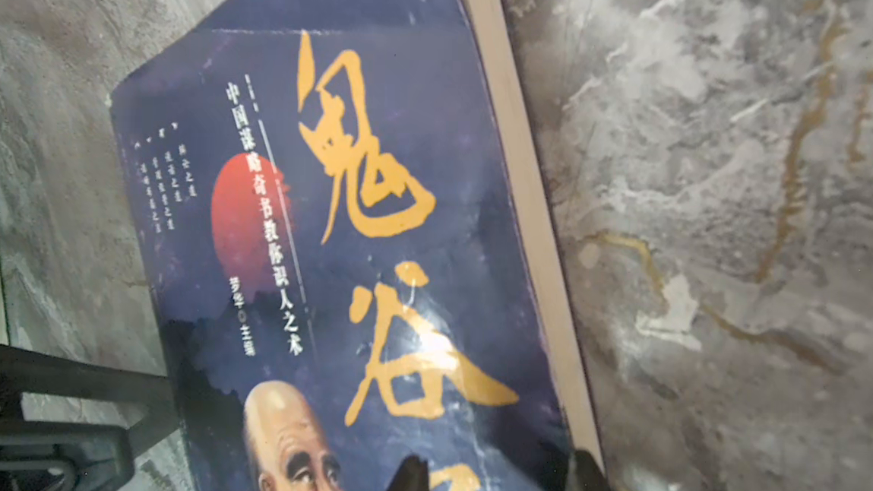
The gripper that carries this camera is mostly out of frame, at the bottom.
Say whether I should move up or down, in my camera's view, to point at the navy book at 336,191. The answer is up.
Is the navy book at 336,191 on the left or right of the gripper as seen in the photo? Left for the navy book at 336,191.
how far till the fingertips are even with the navy book at 336,191 That'd be 0.041 metres.
